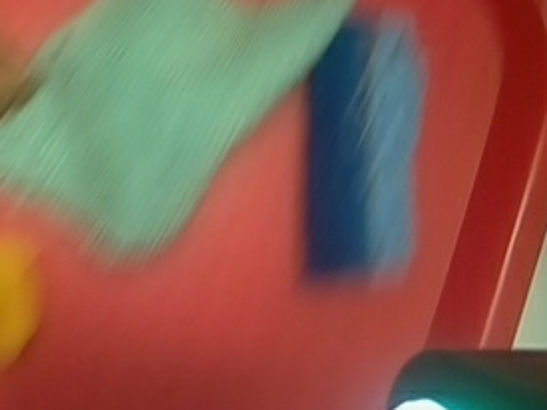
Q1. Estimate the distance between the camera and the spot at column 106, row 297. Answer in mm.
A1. 196 mm

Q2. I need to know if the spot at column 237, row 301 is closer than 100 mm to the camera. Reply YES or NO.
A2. NO

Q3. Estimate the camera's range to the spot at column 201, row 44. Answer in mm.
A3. 208 mm

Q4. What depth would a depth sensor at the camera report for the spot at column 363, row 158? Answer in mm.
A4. 214 mm

